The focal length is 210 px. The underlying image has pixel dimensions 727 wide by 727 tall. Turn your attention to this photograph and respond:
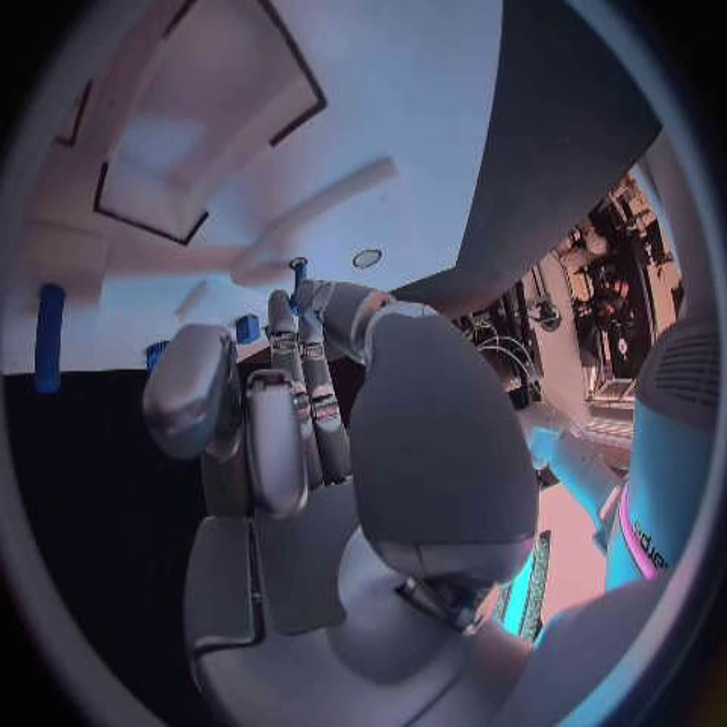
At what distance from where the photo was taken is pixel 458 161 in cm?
8.2

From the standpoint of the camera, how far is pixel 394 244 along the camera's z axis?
14.7cm

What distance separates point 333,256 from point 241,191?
0.07 meters

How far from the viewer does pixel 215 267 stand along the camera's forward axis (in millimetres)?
104

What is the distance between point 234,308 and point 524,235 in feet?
1.01

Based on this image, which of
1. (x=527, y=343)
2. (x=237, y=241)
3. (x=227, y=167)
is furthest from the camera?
(x=527, y=343)

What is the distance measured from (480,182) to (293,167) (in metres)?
0.11

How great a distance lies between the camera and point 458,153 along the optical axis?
7.7 centimetres

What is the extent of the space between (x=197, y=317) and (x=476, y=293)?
44.7 cm

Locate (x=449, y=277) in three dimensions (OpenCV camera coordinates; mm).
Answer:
(123, -93, 256)

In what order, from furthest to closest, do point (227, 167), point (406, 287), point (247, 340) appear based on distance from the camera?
1. point (406, 287)
2. point (247, 340)
3. point (227, 167)

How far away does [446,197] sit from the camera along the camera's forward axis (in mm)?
109

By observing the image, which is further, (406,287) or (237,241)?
(406,287)

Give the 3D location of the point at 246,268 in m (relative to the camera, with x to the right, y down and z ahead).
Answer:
(-0.073, -0.049, 0.115)

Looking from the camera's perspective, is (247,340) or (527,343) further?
(527,343)

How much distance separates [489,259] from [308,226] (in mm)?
240

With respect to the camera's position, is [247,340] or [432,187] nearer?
[432,187]

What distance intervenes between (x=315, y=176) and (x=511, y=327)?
62.3 cm

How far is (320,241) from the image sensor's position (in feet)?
0.38

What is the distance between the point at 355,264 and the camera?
152 millimetres

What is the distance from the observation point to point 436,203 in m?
0.11

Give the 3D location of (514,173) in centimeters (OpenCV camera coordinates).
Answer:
(10.3, -10.1, 9.0)

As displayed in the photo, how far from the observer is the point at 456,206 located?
119 millimetres
